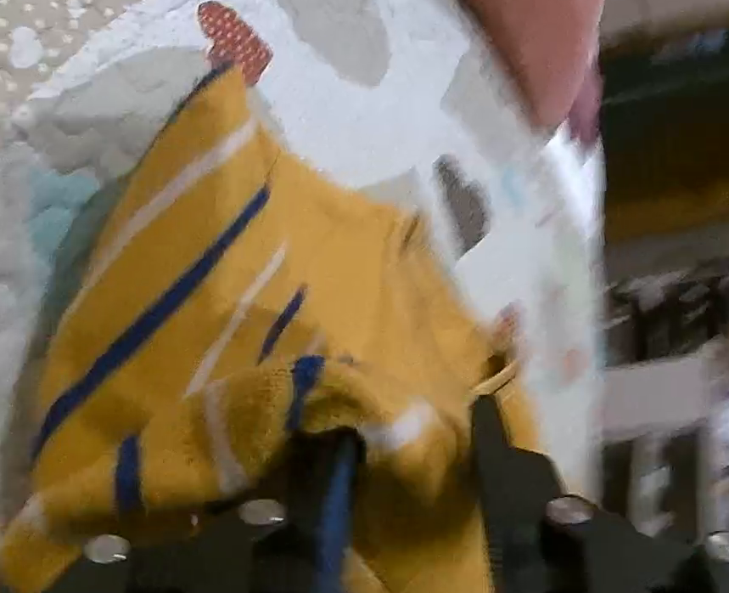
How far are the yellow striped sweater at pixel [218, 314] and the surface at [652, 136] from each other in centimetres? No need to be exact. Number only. 315
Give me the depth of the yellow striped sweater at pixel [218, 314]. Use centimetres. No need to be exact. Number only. 14
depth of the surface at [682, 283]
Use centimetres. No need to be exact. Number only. 206
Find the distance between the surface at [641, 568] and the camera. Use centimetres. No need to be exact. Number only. 6
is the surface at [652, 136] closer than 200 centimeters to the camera No.
